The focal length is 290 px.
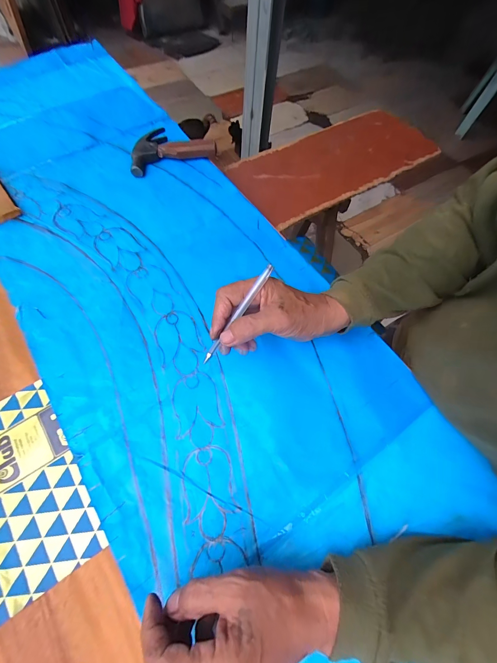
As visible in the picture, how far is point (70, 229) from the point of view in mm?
473

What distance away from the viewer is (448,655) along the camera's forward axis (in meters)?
0.230

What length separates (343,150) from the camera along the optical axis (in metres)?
0.621

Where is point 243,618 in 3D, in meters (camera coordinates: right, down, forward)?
(-0.004, 0.216, 0.219)

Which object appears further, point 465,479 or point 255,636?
point 465,479

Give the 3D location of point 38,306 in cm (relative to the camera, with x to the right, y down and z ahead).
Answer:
(-30.2, -3.5, 41.7)

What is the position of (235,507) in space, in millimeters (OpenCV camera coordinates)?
(-15, 195, 321)

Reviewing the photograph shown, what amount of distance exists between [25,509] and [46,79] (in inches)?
33.79

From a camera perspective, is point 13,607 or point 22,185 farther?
point 22,185

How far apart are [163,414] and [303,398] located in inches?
7.04

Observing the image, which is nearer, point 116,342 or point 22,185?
point 116,342

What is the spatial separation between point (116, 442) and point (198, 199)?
0.408 meters

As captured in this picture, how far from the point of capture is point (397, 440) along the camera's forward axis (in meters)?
0.354

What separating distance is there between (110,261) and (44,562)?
0.379 meters

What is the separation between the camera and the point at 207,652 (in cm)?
20.5

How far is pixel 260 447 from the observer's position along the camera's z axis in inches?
13.67

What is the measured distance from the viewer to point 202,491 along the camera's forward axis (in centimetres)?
32.8

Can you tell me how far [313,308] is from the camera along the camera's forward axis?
1.042 feet

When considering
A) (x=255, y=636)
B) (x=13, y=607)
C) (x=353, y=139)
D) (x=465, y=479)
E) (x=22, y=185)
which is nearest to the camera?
(x=255, y=636)

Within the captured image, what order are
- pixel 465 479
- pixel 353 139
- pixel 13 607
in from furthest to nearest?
pixel 353 139
pixel 465 479
pixel 13 607

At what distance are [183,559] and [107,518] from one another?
9.2cm

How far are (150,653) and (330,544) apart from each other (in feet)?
0.618

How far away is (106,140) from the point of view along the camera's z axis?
57.1 cm
